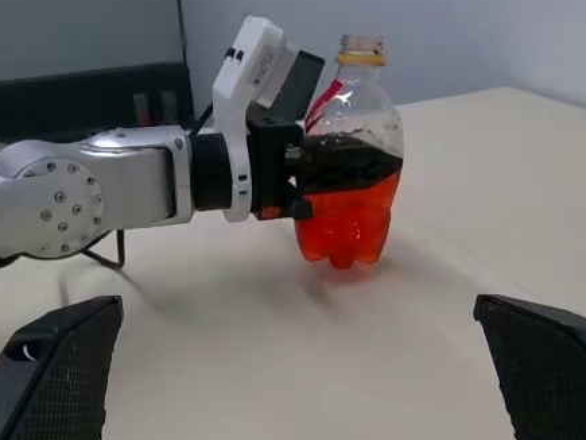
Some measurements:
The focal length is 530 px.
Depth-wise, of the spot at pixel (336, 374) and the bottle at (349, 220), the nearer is the spot at pixel (336, 374).
